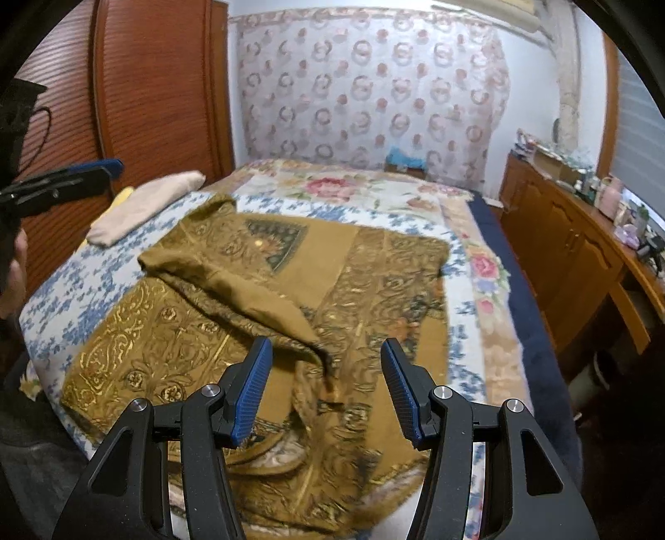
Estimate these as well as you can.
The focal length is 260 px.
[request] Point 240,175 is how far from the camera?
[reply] 129.1 cm
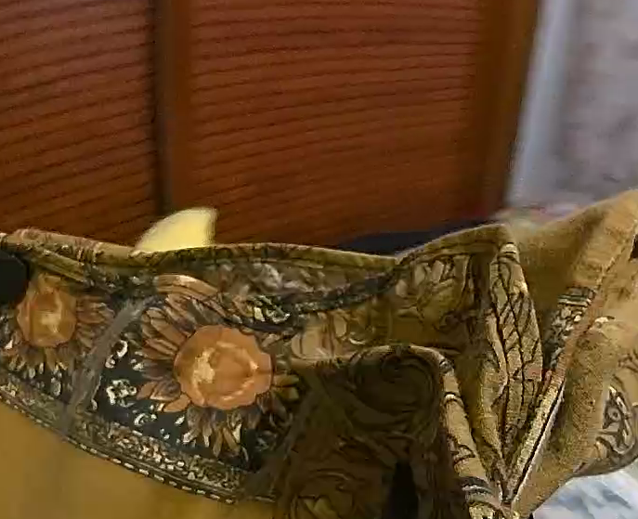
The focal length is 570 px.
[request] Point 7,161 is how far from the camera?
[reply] 73.8 cm
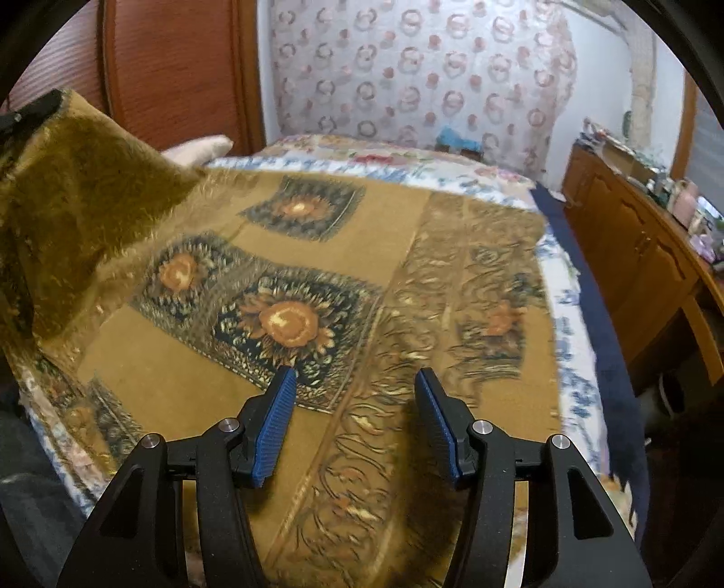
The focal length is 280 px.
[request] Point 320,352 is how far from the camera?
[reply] 14.6 cm
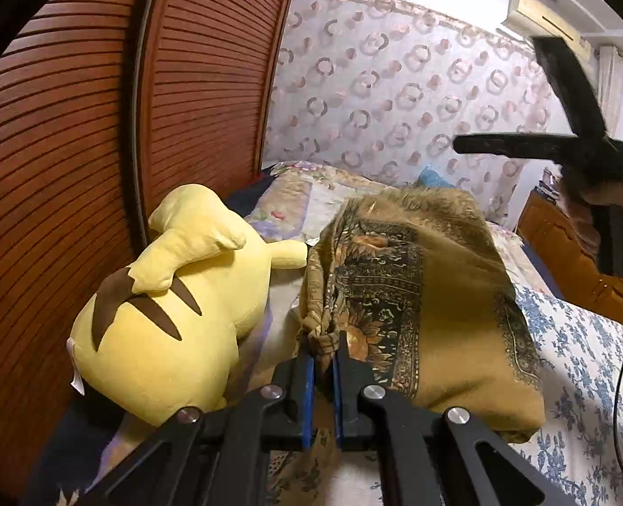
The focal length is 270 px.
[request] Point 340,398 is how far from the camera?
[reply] 7.7 cm
